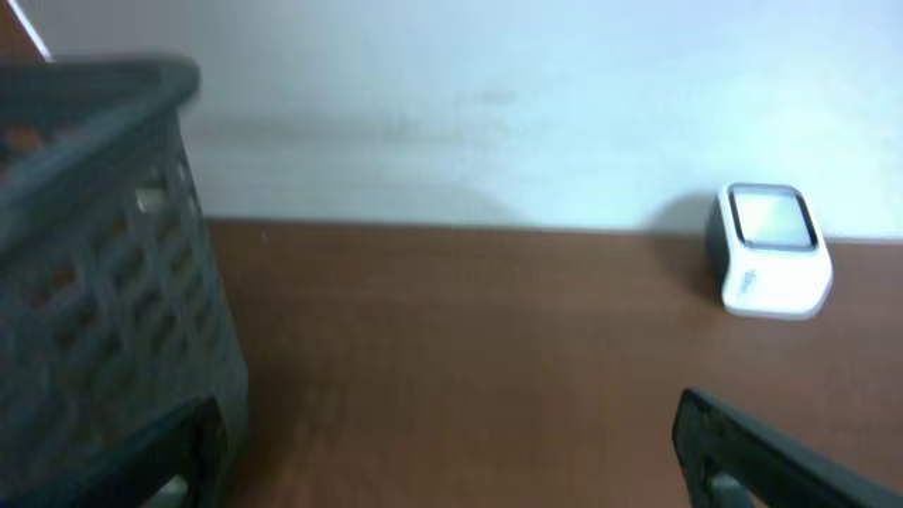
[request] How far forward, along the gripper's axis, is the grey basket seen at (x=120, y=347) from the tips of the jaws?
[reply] 101 mm
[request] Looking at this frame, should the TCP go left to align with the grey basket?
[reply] yep
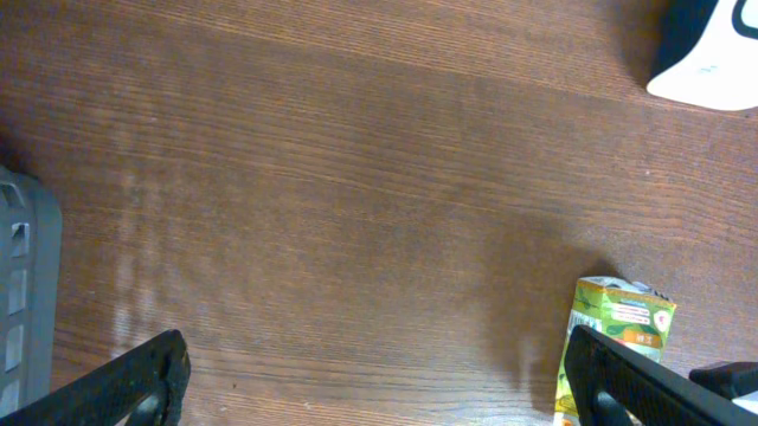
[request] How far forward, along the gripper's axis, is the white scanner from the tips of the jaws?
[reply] 213 mm
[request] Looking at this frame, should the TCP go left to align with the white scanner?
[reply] nope
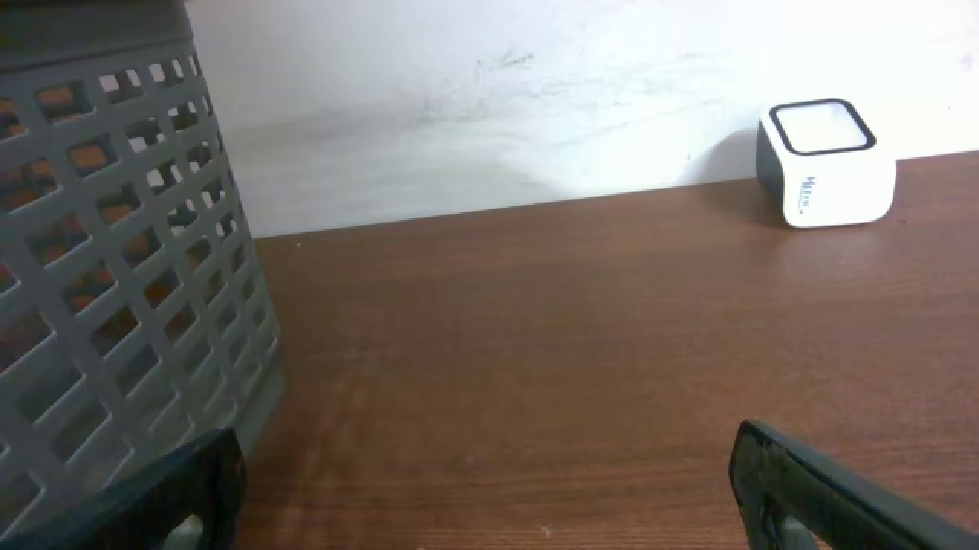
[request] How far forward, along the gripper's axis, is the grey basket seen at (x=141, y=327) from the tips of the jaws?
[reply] 125 mm
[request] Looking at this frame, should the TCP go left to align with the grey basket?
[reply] yep
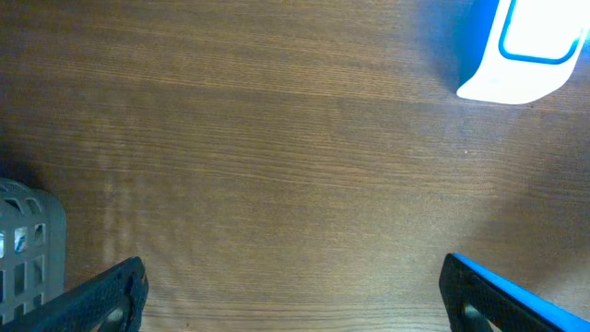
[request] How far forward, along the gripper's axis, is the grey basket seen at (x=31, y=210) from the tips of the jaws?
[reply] 170 mm
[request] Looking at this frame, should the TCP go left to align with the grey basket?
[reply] yep
